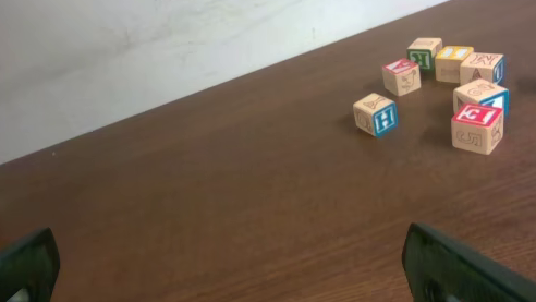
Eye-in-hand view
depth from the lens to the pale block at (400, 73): 39.9 cm
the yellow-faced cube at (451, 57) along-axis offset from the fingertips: 30.9 cm
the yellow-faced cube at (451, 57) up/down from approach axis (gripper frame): 3.7 cm down
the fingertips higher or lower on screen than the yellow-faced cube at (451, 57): lower
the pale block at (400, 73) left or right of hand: right
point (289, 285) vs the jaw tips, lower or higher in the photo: lower
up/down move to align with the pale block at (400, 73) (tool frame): 5.7 cm down
